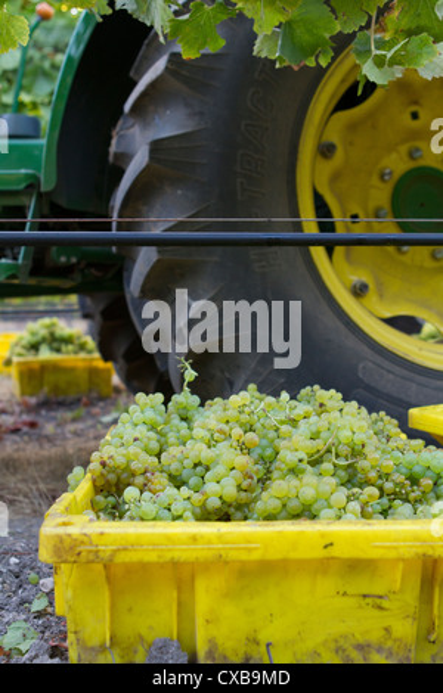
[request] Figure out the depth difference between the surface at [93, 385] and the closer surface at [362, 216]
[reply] 2.1 metres
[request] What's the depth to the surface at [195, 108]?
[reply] 3.1 metres
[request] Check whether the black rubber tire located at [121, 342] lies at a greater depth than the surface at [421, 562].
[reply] yes
